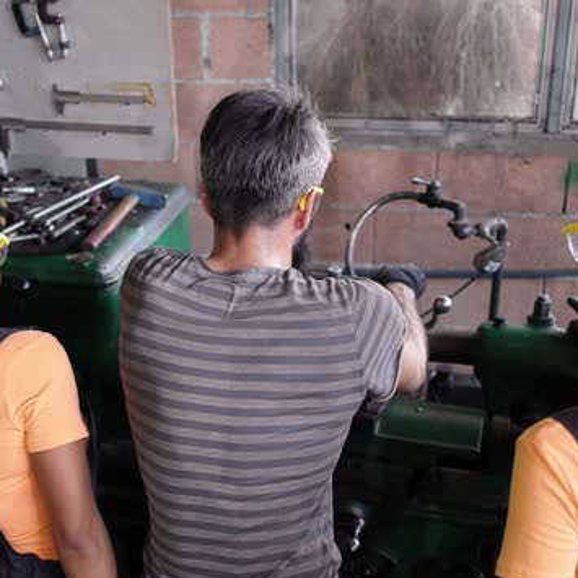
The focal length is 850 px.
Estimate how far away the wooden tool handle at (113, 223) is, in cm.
201.4
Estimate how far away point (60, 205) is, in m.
2.041
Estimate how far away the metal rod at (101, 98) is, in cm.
238.1
